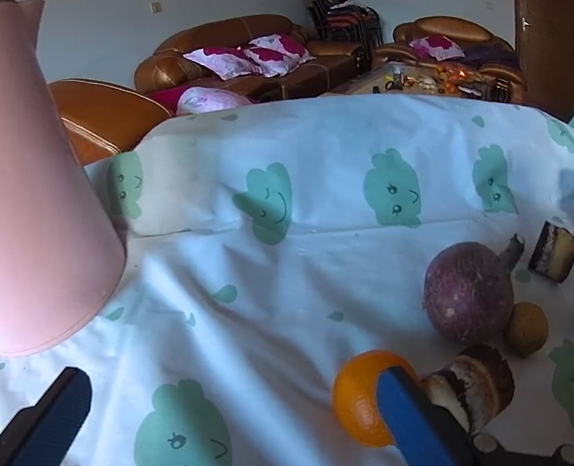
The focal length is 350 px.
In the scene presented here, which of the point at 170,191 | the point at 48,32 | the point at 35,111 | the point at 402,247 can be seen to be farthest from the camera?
the point at 48,32

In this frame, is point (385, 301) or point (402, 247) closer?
point (385, 301)

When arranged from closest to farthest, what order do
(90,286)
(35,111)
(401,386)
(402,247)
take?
(401,386) < (35,111) < (90,286) < (402,247)

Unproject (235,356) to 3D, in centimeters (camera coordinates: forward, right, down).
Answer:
(15.7, -2.3, 5.8)

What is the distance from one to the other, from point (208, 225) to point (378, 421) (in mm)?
175

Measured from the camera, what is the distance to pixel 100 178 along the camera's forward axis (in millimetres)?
267

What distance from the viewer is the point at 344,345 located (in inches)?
6.39

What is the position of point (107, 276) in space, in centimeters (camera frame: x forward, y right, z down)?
(20.8, -11.7, 2.7)

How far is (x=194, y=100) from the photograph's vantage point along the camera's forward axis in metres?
1.19

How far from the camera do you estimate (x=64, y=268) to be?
6.90 inches

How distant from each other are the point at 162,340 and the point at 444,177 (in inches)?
8.99

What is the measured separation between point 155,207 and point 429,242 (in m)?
0.20

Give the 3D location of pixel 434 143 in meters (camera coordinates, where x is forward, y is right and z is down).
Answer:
(0.256, 0.118, -0.072)

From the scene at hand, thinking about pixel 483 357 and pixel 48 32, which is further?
pixel 48 32

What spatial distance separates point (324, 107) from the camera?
0.884ft

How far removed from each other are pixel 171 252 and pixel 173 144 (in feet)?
0.29

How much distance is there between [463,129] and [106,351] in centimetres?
30.3

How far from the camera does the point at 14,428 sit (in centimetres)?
5.5

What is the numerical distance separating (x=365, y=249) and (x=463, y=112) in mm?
159

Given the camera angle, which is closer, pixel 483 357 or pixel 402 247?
pixel 483 357

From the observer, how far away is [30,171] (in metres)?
0.15

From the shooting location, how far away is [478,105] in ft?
0.88

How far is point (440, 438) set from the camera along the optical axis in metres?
0.07
